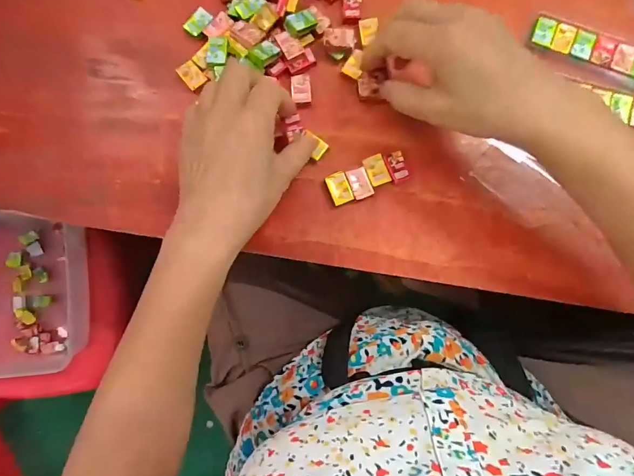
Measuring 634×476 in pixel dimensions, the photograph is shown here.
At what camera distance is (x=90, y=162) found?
0.325 metres

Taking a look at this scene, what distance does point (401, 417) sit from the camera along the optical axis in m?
0.233

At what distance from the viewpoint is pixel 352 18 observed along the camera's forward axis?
0.326m

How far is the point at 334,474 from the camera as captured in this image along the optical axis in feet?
0.663

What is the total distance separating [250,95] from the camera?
0.829 ft

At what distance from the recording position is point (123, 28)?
12.98 inches

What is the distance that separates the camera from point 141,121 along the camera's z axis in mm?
322

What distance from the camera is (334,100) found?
32.8 cm

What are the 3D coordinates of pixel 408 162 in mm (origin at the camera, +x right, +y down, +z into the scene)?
(77, -64, 321)

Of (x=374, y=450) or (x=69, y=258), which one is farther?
(x=69, y=258)

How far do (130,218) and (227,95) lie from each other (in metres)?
0.146

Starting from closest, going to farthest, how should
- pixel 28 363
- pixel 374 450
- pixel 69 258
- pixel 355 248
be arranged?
pixel 374 450
pixel 355 248
pixel 69 258
pixel 28 363

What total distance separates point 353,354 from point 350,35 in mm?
279

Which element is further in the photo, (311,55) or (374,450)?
(311,55)

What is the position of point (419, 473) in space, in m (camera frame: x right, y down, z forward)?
(0.052, 0.121, 0.203)

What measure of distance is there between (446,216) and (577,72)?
16.3cm

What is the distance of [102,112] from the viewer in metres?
0.327

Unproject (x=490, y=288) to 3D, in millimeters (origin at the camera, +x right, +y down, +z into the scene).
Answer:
(139, 40, 313)

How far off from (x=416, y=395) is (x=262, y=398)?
16.4 centimetres

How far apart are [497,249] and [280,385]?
0.736 ft

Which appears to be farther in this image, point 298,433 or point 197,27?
point 197,27

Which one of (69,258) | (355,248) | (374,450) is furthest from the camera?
(69,258)

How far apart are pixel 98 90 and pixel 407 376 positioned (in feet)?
1.168
